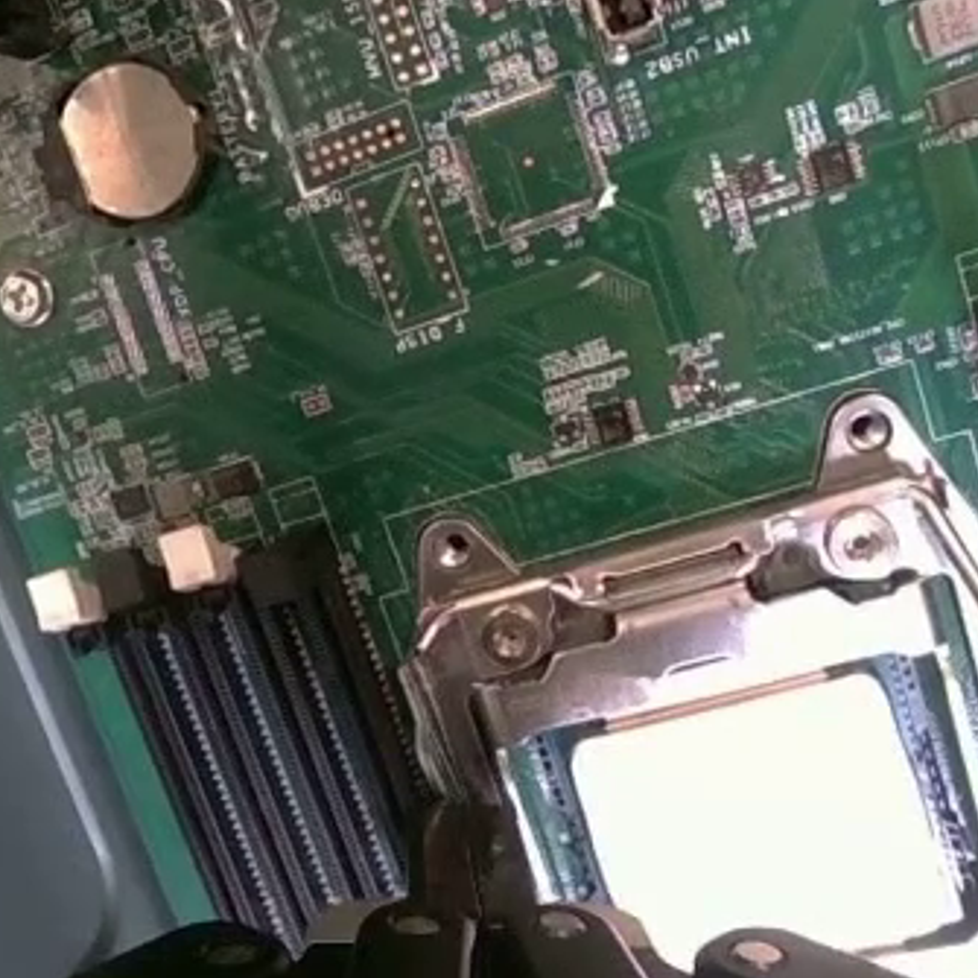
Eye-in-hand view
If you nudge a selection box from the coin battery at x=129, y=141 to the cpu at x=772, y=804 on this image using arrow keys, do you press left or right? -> right
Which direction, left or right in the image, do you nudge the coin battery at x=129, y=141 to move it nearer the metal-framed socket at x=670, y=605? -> right
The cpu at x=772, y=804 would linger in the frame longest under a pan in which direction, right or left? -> right
